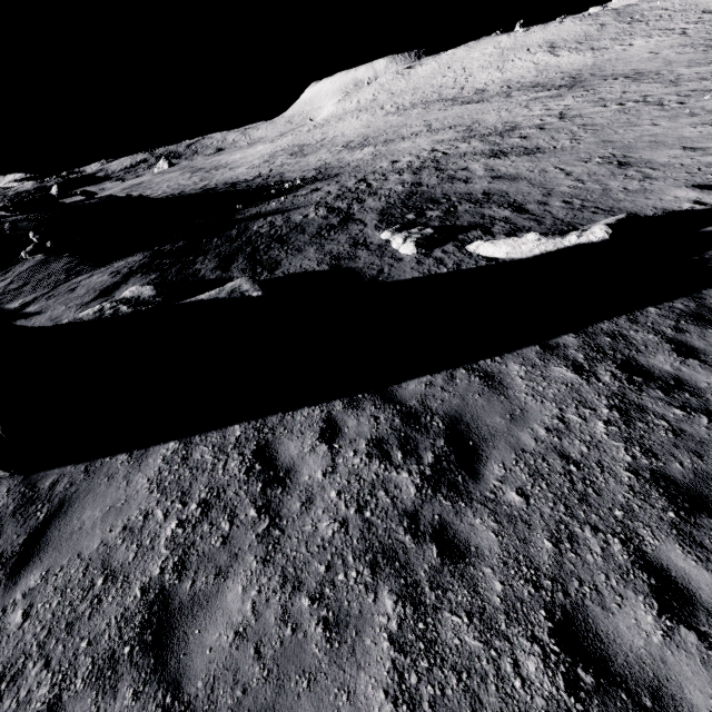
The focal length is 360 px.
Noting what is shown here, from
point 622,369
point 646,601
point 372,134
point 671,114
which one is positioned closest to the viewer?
point 646,601

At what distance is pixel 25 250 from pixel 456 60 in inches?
2868

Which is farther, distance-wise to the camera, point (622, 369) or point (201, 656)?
point (622, 369)

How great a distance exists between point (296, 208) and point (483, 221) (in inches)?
404

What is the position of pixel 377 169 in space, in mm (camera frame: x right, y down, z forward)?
(1518, -13037, 24906)

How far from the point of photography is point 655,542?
3.64 meters

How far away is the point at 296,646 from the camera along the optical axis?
3.40 meters

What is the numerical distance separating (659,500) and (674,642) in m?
1.41

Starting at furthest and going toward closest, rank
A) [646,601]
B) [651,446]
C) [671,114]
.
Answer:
[671,114]
[651,446]
[646,601]

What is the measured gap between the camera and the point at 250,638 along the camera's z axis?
351 centimetres

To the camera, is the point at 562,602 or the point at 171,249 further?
the point at 171,249

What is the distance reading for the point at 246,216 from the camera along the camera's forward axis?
739 inches

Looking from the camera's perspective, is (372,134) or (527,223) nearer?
(527,223)

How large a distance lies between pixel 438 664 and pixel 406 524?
1.28 meters

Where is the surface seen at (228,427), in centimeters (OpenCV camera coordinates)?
(-211, 119, 590)

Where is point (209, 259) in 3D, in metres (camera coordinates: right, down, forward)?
(-5.57, -3.66, 13.55)

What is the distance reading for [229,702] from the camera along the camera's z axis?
3.16 m

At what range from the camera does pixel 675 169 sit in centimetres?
1280

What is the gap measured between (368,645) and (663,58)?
51375 millimetres

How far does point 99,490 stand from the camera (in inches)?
207

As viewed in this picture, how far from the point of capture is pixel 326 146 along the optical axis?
4822 cm

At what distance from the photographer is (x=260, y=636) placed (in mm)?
3508

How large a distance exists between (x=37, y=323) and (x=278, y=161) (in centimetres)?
4661
